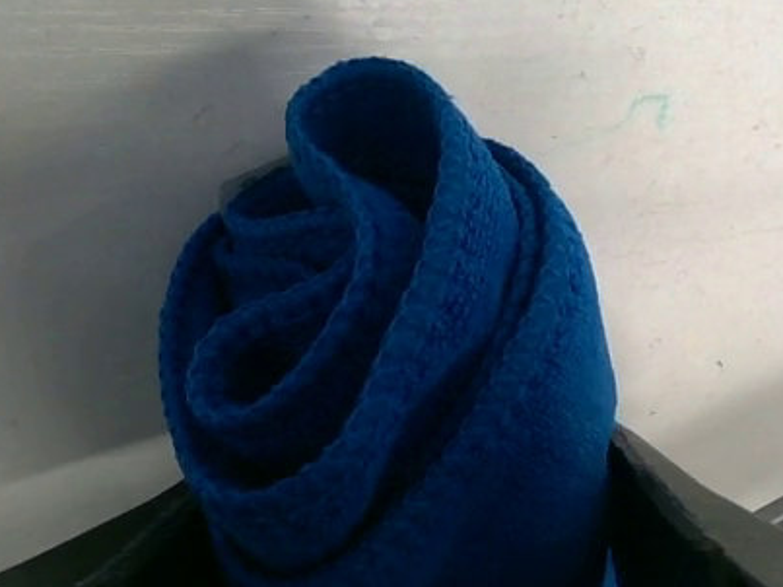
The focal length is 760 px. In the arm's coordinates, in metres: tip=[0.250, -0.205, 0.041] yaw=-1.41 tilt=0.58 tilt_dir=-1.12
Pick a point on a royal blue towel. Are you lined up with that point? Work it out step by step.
Royal blue towel: pixel (387, 383)
Going straight down, the gripper lands at: (371, 346)
Error right in the picture: about -0.022 m (measured parallel to the ground, though from here the point appears right of the landing spot)
Error up in the picture: about 0.048 m (measured parallel to the ground, though from here the point appears below the landing spot)
Picture right, in the arm's axes = (cos(yaw), sin(yaw)) = (cos(-1.41), sin(-1.41)) = (0.160, -0.987)
Picture up, in the arm's axes = (-sin(yaw), cos(yaw)) = (0.987, 0.160)
Move = error right * picture right + error up * picture up = -0.022 * (0.160, -0.987) + 0.048 * (0.987, 0.160) = (0.044, 0.029) m
Target = tip + move = (0.250, -0.205) + (0.044, 0.029) = (0.294, -0.176) m
Distance to move = sqrt(0.044^2 + 0.029^2) = 0.053 m
Lined up (within 0.02 m)? 0.053 >= 0.02, so no
